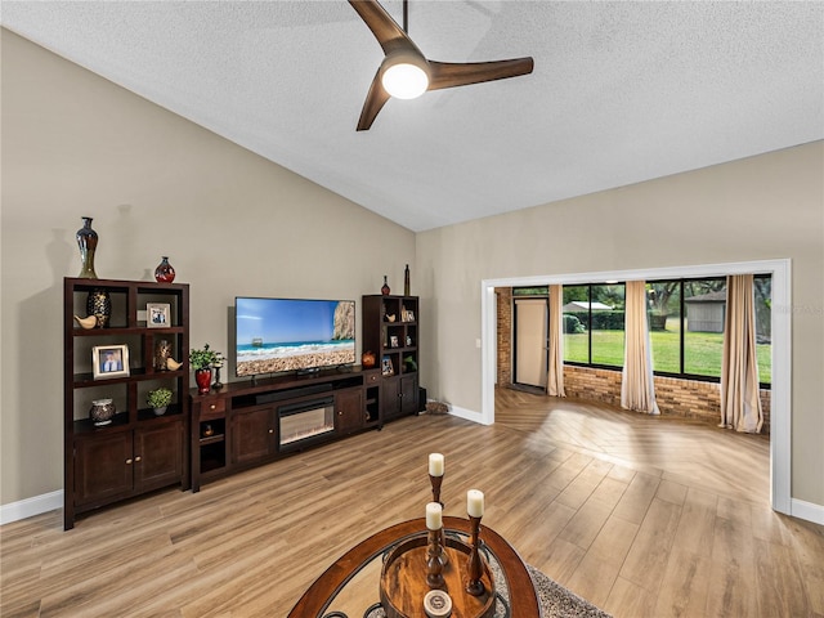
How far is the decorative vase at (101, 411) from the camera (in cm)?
263.7
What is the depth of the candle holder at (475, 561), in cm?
136.4
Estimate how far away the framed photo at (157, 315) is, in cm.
294.1
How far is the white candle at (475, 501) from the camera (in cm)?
135.6
